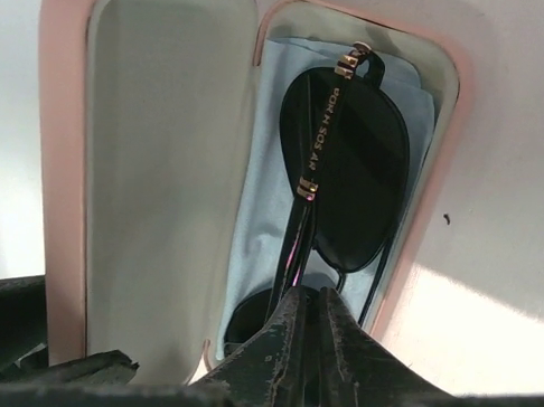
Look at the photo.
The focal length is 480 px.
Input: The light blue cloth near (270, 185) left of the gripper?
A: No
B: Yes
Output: B: Yes
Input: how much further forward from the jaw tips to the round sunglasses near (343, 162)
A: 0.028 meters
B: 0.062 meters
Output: A: 0.028 meters
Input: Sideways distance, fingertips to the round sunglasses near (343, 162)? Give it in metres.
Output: 0.010 meters right.
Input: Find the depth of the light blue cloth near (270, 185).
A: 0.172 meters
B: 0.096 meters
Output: A: 0.172 meters
